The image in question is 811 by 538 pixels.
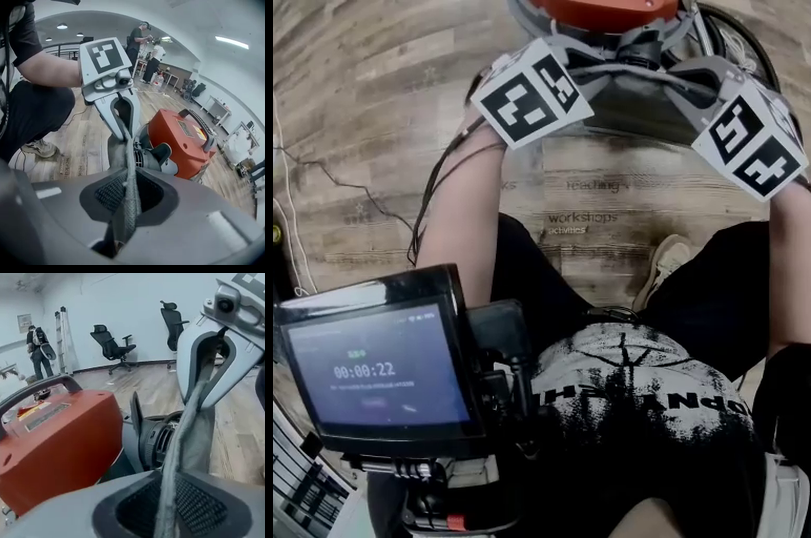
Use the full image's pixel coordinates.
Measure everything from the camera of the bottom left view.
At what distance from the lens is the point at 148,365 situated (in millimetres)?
2732

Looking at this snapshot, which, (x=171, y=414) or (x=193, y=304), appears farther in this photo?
(x=193, y=304)

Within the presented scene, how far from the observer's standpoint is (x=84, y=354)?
3.515m

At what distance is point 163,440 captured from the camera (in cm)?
13.7

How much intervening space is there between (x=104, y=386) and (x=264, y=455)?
1.898m

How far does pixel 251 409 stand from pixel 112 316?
125.53 inches

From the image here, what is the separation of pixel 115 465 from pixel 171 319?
235.9cm

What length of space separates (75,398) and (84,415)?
0.063 m

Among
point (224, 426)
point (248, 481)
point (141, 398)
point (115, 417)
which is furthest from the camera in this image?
point (141, 398)

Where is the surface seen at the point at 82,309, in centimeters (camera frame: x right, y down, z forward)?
(-142.9, -248.1, 284.0)

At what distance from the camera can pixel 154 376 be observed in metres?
1.869

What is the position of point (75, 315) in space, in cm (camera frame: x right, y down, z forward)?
(-166.0, -243.3, 300.0)

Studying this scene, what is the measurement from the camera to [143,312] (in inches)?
90.40

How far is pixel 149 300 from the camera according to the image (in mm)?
2116

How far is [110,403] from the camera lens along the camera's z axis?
152 mm

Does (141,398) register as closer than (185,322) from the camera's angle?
Yes

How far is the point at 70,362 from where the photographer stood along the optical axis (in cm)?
366.9
